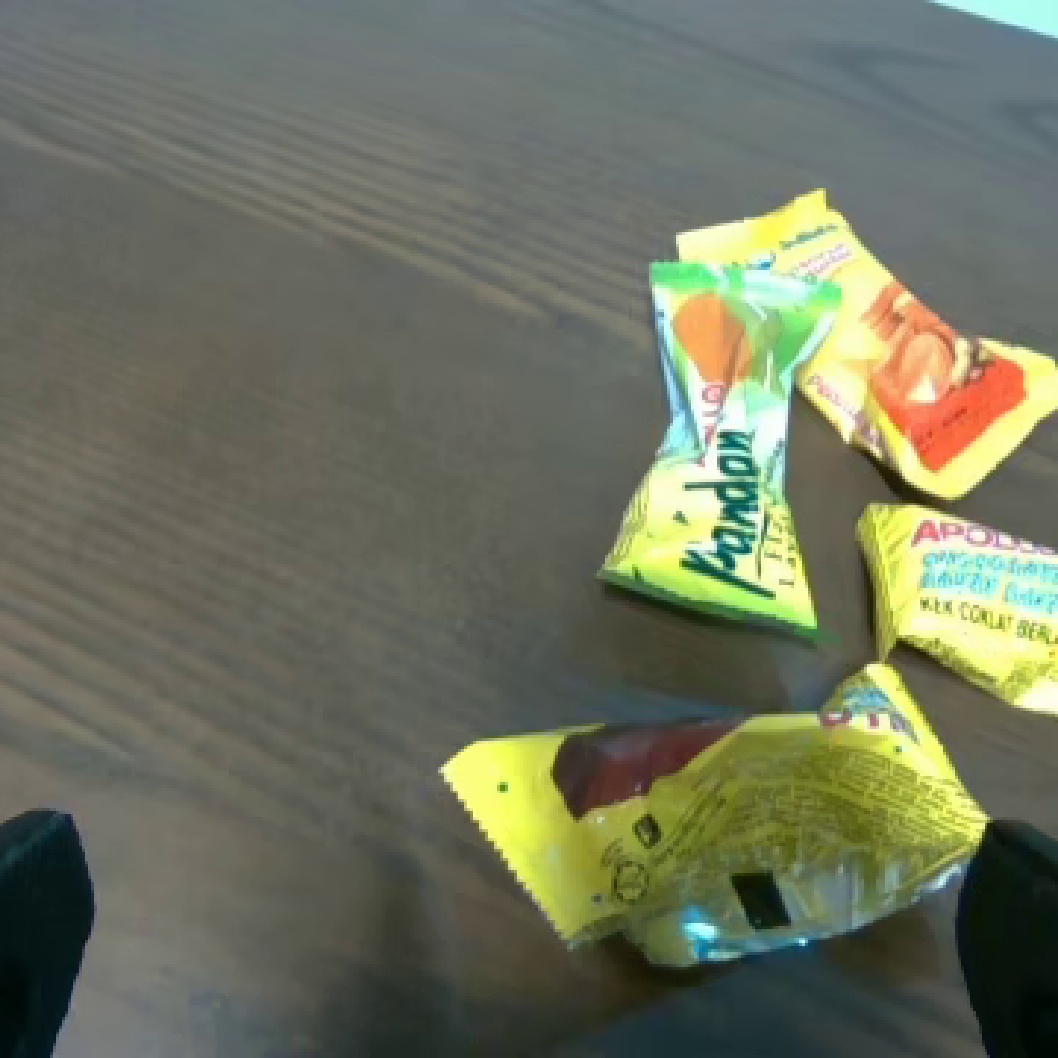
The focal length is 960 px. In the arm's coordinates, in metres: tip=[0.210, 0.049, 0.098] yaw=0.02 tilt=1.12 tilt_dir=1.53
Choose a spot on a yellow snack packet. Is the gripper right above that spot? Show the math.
Yellow snack packet: pixel (724, 839)
Spot straight below the gripper: (432, 1056)
Offset right in the picture ≈ 0.052 m
Offset up in the picture ≈ 0.034 m
Picture right, in the arm's axes = (cos(yaw), sin(yaw)) = (cos(0.02), sin(0.02)) = (1.000, 0.020)
Picture up, in the arm's axes = (-sin(yaw), cos(yaw)) = (-0.020, 1.000)
Move = offset right × picture right + offset up × picture up = 0.052 × (1.000, 0.020) + 0.034 × (-0.020, 1.000) = (0.051, 0.035) m
New position = tip + move = (0.210, 0.049) + (0.051, 0.035) = (0.261, 0.084) m
Distance to move = √(0.051² + 0.035²) = 0.062 m
Lined up (within 0.02 m)? 0.062 ≥ 0.02, so no
